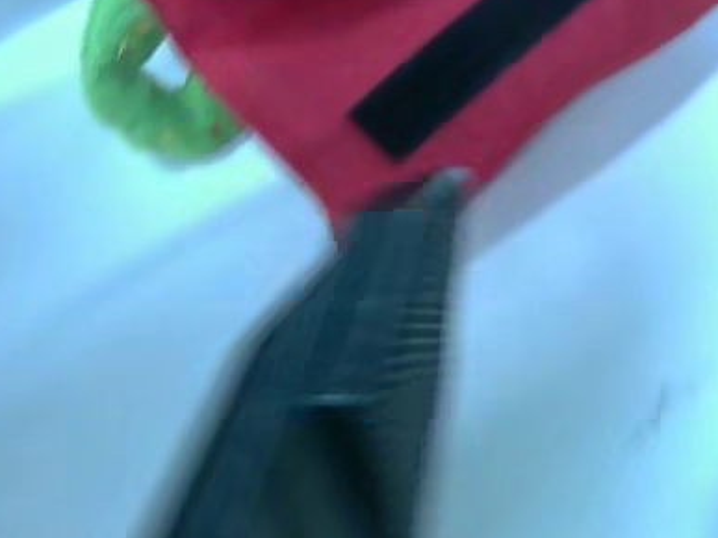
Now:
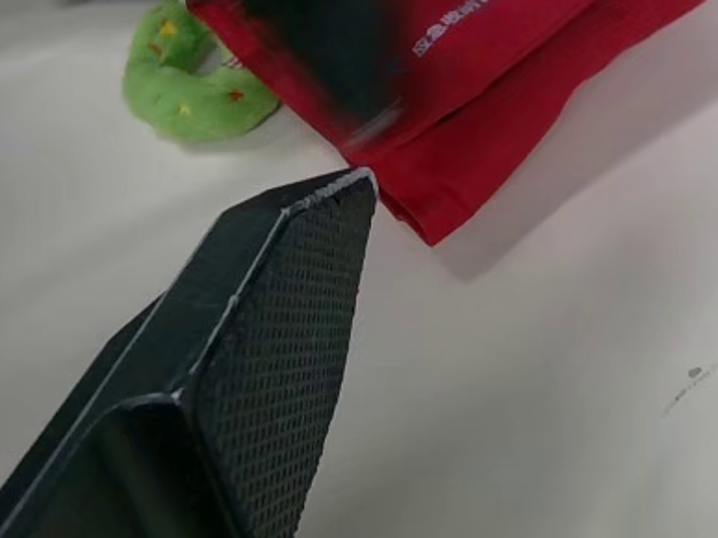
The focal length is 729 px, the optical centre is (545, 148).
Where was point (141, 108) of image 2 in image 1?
[124, 130]
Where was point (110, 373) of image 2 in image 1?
on the gripper
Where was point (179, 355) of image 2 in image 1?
on the gripper
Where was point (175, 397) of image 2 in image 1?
on the gripper
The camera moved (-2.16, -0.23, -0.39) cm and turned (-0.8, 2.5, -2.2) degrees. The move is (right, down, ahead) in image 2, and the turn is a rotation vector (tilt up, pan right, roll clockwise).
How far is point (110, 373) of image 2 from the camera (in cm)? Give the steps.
In image 1: it moves with the camera, so can't triangulate
Depth by eye ≈ 5.9 cm
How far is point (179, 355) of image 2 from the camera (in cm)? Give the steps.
In image 1: it moves with the camera, so can't triangulate
Depth by eye ≈ 6.0 cm
